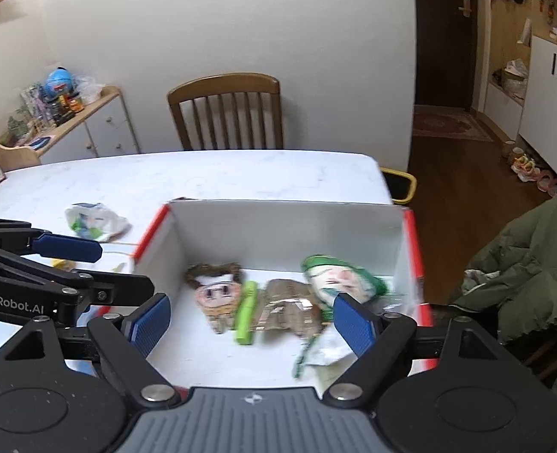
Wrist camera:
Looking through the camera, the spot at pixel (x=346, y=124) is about 129.6 cm away.
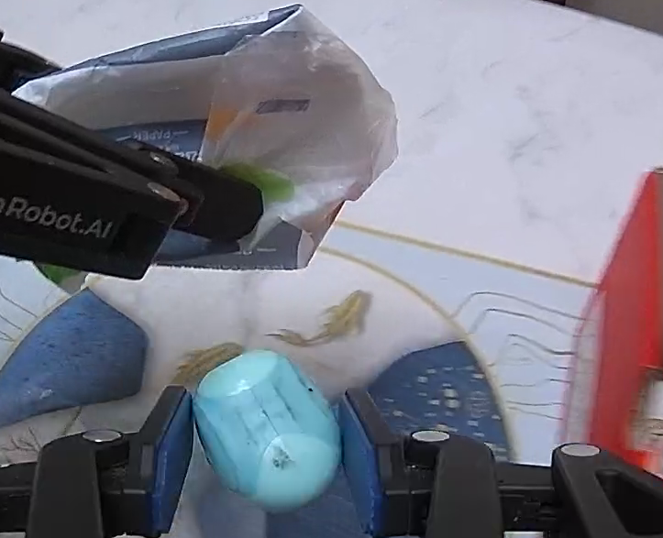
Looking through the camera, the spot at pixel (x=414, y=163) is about 40.3 cm away.
